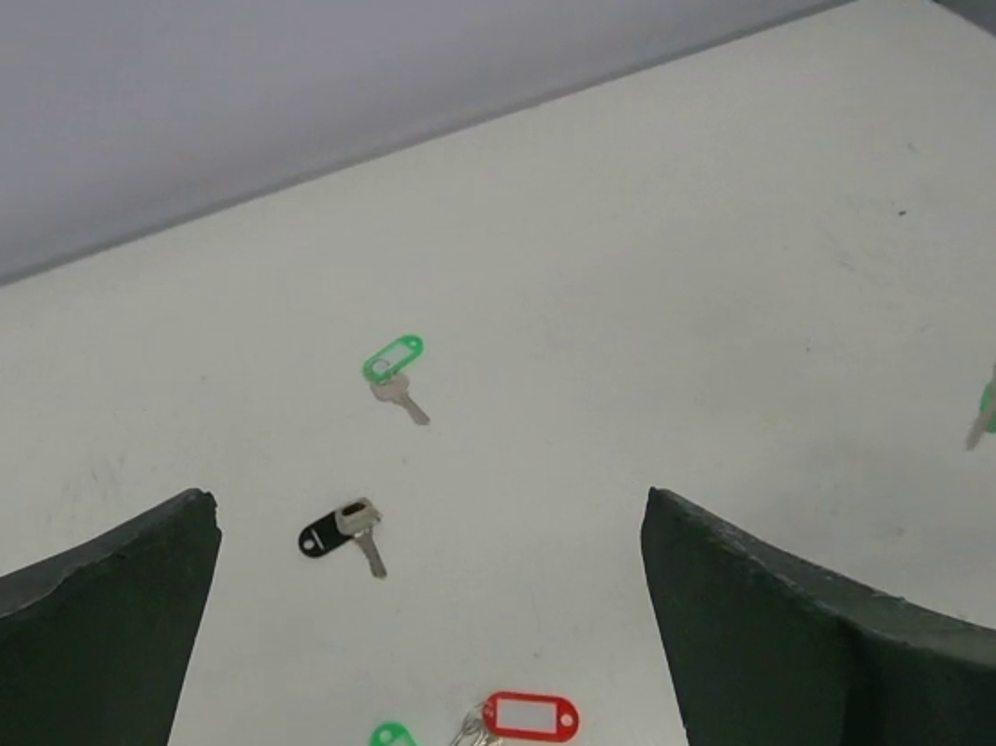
Input: What's the red tag at (512,716)'s width (inches)? Tell me briefly.
Output: Roughly 0.8 inches.
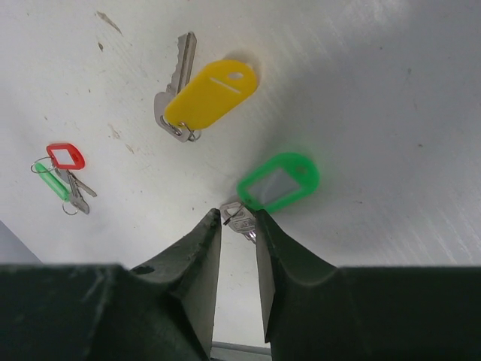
Input: What's the green tag at (288,177)'s width (inches)? Tell me briefly.
Output: Roughly 0.9 inches.
